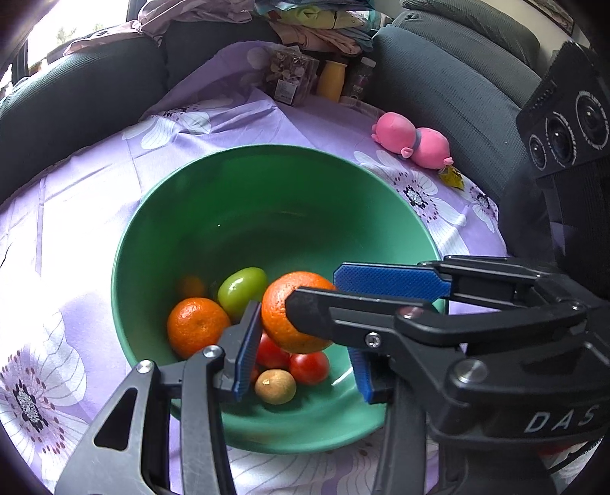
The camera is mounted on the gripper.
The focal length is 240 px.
### For my depth test, please say which of point (297, 428) and point (370, 205) is the farther object.
Point (370, 205)

### Find the distance between point (263, 336) and the camera. Use inches.
Roughly 5.7 inches

### how far away is point (264, 245) from the camera in this shot
Use inches.
Roughly 8.2 inches

### Report the depth difference of point (377, 77) with respect to point (344, 317). Use inches.
Roughly 16.6 inches

### Estimate the camera's range to point (437, 224). Use inches.
Roughly 12.6 inches

### How far apart, point to point, are point (264, 245) and point (370, 205)? Use inches.
Roughly 3.9 inches

